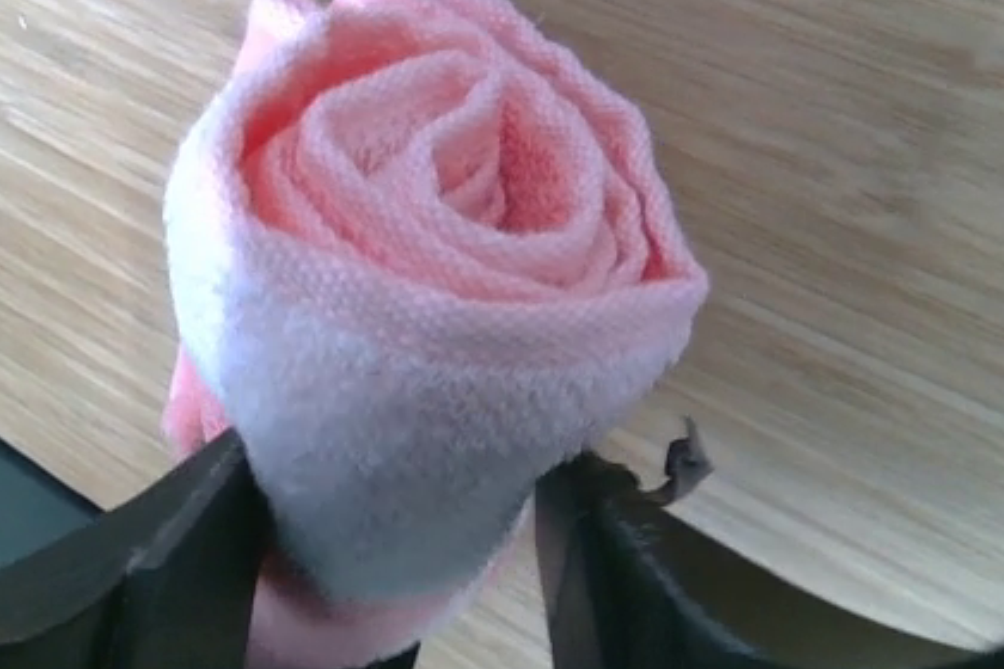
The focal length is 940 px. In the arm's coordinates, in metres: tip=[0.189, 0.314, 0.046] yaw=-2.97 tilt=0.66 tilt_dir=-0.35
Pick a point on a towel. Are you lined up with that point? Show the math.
Towel: at (436, 271)
Where the gripper would land if lowered vertically: (397, 448)
Error right in the image ≈ 0.016 m
Error up in the image ≈ 0.044 m
Image right, in the arm's axes = (cos(yaw), sin(yaw)) = (cos(-2.97), sin(-2.97)) = (-0.985, -0.171)
Image up, in the arm's axes = (-sin(yaw), cos(yaw)) = (0.171, -0.985)
Move = error right × image right + error up × image up = 0.016 × (-0.985, -0.171) + 0.044 × (0.171, -0.985) = (-0.008, -0.046) m
Goal = tip + move = (0.189, 0.314) + (-0.008, -0.046) = (0.181, 0.268) m
Distance to move = √((-0.008)² + (-0.046)²) = 0.047 m
Lined up (within 0.02 m)? 0.047 ≥ 0.02, so no
